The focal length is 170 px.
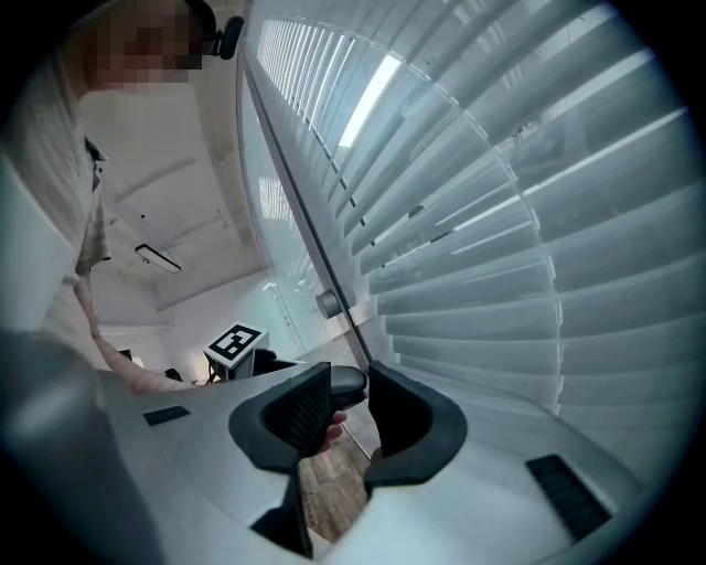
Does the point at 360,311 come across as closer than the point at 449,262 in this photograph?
No

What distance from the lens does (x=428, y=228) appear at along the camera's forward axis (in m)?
0.094

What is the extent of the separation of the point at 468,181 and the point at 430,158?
0.025m

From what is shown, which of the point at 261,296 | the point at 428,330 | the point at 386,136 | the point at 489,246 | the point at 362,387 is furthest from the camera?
the point at 261,296

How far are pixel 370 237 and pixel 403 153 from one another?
72 millimetres

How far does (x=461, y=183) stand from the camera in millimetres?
68

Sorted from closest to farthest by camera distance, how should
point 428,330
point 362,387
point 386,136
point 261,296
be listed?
point 386,136 < point 428,330 < point 362,387 < point 261,296

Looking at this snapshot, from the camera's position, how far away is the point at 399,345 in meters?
0.154

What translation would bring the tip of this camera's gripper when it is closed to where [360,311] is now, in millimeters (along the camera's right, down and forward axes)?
(17, -19, 68)

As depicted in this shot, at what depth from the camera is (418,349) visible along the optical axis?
0.439 ft

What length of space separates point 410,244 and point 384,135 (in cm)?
7.8

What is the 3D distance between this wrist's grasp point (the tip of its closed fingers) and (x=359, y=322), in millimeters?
70

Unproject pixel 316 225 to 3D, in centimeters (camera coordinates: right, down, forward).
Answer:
(-3.9, -6.2, 18.1)

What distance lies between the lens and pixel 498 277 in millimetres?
68

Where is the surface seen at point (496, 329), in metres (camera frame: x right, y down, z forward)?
(0.083, 0.028, 0.075)

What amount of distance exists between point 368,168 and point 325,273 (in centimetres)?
11.2

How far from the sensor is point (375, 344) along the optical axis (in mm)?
172

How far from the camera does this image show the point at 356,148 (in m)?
0.116

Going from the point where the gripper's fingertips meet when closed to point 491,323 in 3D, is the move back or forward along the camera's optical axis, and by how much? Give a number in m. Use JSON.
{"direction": "back", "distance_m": 0.029}

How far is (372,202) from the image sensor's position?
0.126 meters

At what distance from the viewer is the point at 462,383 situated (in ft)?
0.340

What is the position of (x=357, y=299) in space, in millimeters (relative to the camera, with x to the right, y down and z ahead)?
(8, 21, 175)

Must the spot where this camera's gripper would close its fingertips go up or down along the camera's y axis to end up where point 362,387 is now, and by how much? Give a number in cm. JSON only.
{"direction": "down", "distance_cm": 5.9}

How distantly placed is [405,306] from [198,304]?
4.912 metres

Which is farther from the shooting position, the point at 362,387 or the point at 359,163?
the point at 362,387

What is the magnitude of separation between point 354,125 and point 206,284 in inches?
200.62
